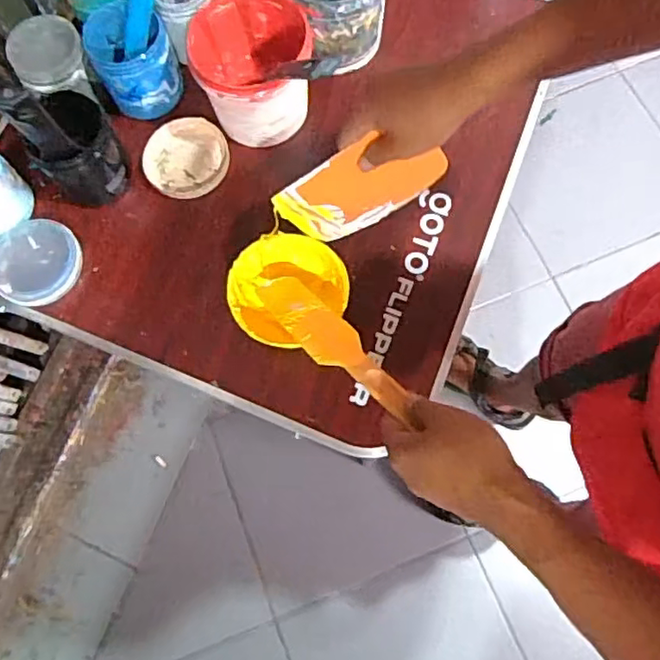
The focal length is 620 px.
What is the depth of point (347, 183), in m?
0.565
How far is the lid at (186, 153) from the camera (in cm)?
72.9
